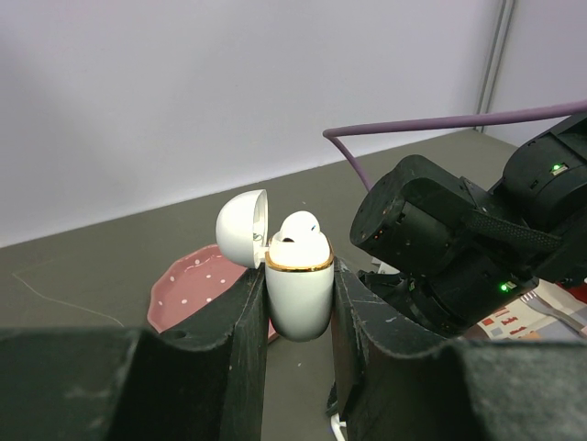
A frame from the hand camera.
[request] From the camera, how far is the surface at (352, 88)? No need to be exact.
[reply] around 76 centimetres
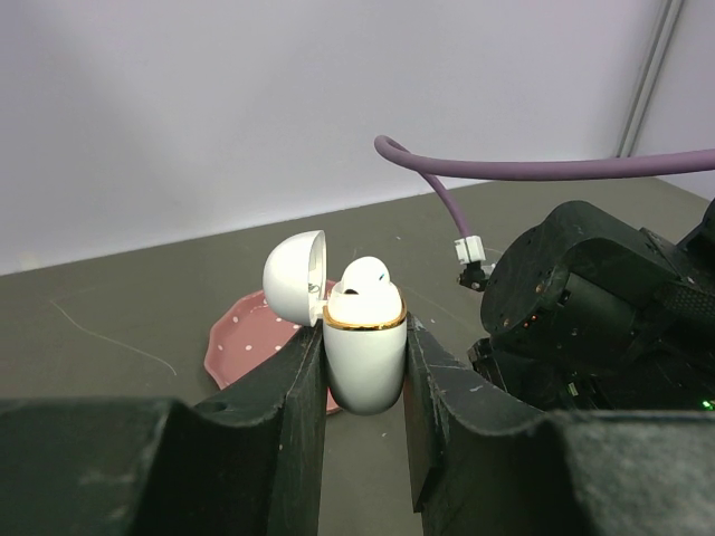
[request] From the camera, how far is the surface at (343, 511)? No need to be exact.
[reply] around 33 centimetres
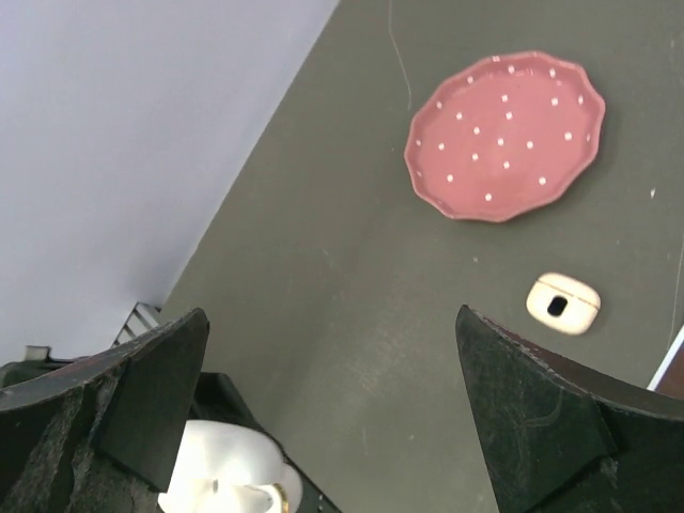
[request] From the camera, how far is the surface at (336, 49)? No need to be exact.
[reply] around 64 centimetres
